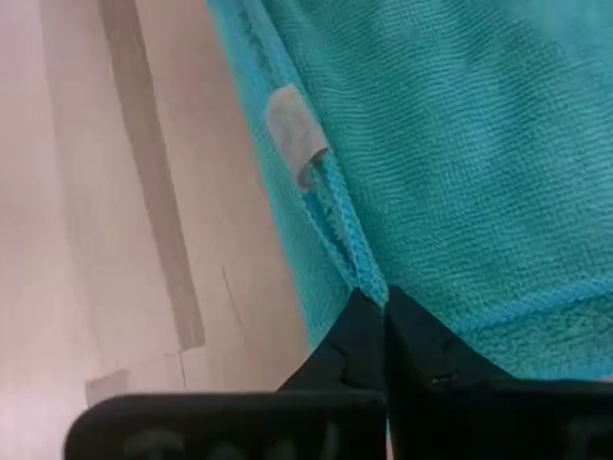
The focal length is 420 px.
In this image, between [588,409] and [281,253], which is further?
[281,253]

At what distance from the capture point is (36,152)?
0.502 ft

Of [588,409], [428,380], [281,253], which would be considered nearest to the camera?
[588,409]

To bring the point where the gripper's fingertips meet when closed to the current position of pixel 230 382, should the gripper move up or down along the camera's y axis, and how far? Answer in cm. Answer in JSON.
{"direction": "down", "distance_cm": 2.4}

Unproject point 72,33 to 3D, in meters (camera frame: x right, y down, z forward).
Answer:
(-0.090, -0.075, 0.163)

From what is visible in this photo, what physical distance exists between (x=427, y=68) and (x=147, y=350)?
11.9cm

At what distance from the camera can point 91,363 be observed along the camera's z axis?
12.9cm

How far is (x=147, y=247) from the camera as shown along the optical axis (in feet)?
0.437

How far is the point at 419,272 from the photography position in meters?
0.108

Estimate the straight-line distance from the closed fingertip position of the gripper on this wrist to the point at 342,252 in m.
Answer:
0.015

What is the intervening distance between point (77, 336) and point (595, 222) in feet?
0.501

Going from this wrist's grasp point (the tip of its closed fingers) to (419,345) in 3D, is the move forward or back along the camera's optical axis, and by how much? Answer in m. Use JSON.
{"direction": "back", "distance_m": 0.038}

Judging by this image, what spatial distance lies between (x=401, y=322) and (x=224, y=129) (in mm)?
88

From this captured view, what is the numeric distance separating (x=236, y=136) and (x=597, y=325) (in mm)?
114

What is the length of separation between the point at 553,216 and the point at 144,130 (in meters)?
0.130

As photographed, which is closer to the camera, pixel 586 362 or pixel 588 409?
pixel 588 409

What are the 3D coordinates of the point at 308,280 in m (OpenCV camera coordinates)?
(0.001, 0.014, 0.115)

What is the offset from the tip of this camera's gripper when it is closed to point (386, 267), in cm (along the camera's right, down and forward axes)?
(0.5, -0.9, 0.3)

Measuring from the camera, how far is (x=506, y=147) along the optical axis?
110 mm

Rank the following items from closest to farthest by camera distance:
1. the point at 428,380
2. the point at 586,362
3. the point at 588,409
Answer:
the point at 588,409 < the point at 428,380 < the point at 586,362

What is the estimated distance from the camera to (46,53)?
0.536 ft

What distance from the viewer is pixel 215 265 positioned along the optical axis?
12.6 centimetres

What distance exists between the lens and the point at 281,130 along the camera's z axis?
0.121m

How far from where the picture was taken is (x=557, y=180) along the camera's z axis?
104mm

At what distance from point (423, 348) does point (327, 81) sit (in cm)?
9.1

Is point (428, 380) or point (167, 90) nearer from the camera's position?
point (428, 380)

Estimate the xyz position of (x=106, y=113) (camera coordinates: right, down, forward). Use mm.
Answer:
(-71, -41, 150)
